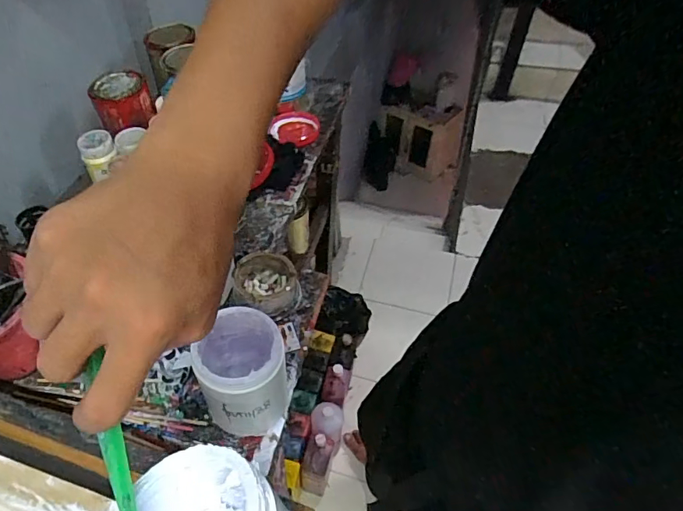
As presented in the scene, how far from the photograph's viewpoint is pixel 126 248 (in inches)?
7.19

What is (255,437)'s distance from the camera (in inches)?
21.77

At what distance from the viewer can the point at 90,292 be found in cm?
17.0

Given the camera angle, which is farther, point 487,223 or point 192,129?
point 487,223

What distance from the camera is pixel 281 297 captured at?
648 mm

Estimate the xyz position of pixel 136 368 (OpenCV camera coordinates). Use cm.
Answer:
(-8.5, 4.7, 17.9)

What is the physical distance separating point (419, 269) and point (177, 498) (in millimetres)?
1558

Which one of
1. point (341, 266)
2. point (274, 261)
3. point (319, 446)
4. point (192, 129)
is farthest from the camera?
point (341, 266)

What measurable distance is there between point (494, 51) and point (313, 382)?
1885mm

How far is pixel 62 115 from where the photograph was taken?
0.960m

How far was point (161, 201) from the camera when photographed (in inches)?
7.91

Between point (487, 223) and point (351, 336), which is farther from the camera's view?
point (487, 223)

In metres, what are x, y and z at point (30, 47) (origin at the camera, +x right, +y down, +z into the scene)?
(-0.596, -0.399, 0.841)

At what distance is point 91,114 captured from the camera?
1012 mm

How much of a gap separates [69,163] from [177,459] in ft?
3.151

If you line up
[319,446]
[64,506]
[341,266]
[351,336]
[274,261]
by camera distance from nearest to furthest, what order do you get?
[64,506]
[274,261]
[319,446]
[351,336]
[341,266]

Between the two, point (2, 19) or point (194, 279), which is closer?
point (194, 279)

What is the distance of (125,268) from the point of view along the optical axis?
0.583 feet

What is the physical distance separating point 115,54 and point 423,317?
1.179 m

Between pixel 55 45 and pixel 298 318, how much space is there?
0.748 meters

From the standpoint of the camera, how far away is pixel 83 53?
942 mm

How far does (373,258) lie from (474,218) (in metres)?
0.424

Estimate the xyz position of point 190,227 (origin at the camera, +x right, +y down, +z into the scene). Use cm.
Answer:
(-6.9, -1.3, 20.4)
